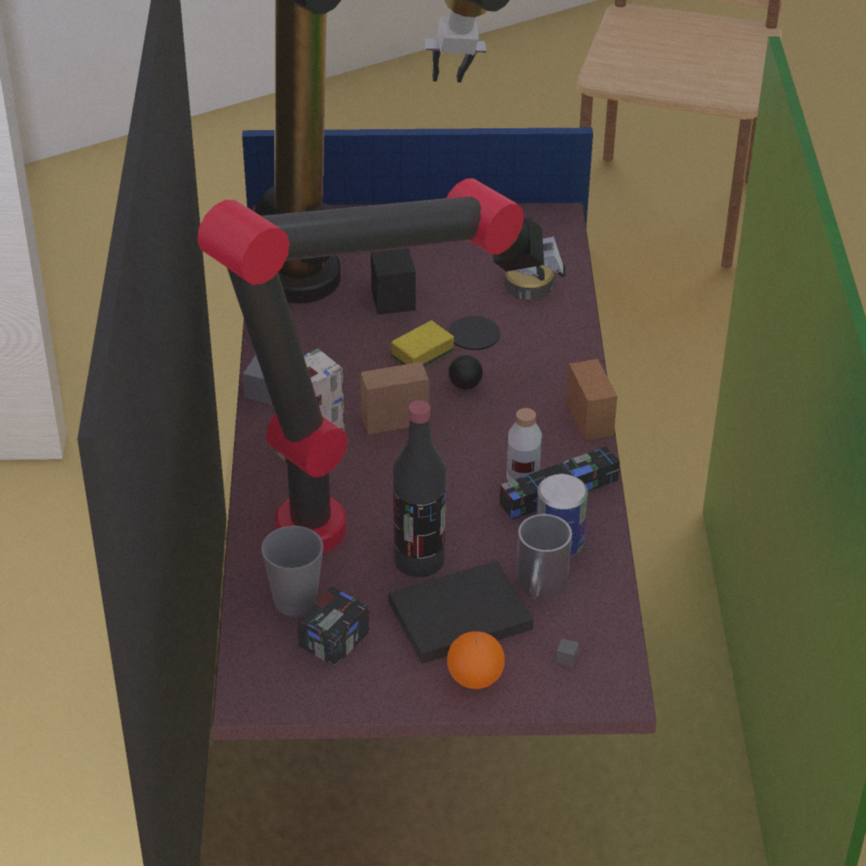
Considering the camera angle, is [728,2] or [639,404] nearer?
[639,404]

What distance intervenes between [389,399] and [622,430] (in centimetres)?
138.0

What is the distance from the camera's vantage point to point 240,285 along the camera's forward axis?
2532 millimetres

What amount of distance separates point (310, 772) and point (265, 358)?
1240 millimetres

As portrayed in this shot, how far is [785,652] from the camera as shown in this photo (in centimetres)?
330.5

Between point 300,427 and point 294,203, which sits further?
point 294,203

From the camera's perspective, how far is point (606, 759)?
3.665 metres

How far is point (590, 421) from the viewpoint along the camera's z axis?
10.103 ft

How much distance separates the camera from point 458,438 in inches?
122.35

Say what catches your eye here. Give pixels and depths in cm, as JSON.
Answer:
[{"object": "bottle", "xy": [523, 445], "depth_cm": 296.3}, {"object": "mug", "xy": [543, 556], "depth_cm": 278.8}]

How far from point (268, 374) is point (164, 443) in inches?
15.99

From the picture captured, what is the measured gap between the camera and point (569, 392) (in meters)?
3.145

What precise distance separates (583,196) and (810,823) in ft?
3.968

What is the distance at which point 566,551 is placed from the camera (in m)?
2.803

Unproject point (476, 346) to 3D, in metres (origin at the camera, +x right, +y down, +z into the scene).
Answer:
(0.074, -0.145, 3.275)

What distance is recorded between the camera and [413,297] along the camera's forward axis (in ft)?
10.936

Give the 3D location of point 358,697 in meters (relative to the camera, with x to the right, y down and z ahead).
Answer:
(-0.104, 0.369, 2.704)

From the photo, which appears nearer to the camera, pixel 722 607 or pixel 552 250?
pixel 552 250
